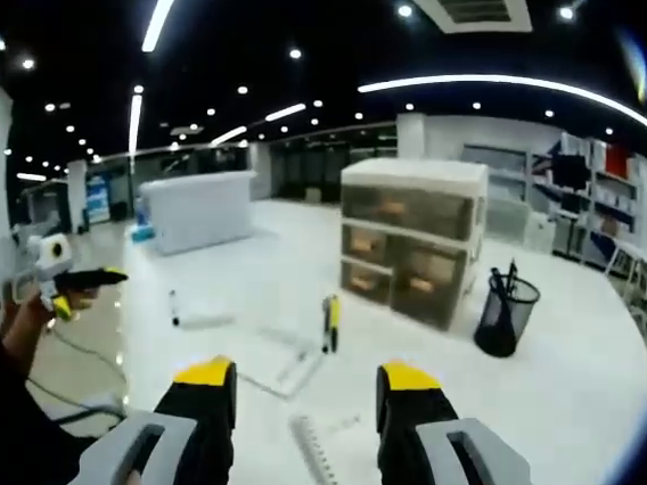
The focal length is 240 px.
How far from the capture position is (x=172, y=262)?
0.610 meters

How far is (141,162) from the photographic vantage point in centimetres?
460.1

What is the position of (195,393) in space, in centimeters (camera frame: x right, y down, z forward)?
(-4.7, 5.6, 6.8)

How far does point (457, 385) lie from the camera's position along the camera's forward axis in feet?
0.730

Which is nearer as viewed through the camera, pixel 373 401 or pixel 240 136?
pixel 373 401

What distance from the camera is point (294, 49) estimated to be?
2.257m

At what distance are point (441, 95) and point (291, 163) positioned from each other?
4009 millimetres

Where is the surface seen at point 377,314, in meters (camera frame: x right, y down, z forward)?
(0.092, 0.120, 0.385)

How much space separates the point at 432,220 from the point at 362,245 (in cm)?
13.3

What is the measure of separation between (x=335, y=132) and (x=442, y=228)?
575.5 centimetres

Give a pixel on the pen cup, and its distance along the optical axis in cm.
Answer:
(504, 312), 24.6 cm

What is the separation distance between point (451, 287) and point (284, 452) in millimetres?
293

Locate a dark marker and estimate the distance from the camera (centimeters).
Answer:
(174, 309), 36.7 centimeters

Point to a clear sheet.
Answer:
(284, 364)

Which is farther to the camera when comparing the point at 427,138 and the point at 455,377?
the point at 427,138

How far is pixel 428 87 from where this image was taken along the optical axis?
3.392 metres

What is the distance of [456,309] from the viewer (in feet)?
1.013

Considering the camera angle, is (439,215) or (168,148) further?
(168,148)

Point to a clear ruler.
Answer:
(320,458)

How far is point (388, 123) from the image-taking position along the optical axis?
4940mm

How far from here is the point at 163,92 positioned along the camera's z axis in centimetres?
301.0
